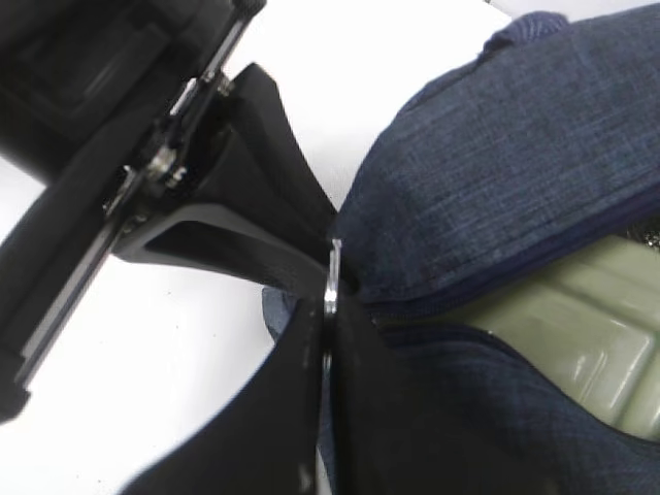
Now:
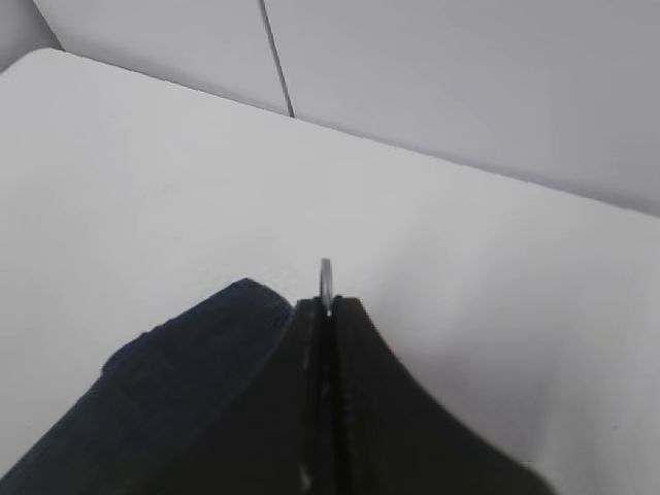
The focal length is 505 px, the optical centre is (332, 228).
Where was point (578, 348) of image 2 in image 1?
out of view
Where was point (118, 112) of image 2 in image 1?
out of view
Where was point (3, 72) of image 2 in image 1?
out of view
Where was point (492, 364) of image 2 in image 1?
out of view
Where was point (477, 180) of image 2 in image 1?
out of view
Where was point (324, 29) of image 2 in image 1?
out of view
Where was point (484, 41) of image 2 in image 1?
out of view
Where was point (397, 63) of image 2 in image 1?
out of view
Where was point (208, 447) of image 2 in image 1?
on the gripper
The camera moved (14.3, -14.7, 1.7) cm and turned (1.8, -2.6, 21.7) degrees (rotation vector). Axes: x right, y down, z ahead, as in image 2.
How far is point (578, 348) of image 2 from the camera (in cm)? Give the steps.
In image 1: out of view, so can't triangulate
Depth by eye: about 31.1 cm
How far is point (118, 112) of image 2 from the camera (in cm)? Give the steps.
In image 1: out of view, so can't triangulate
Depth by eye: about 55.7 cm
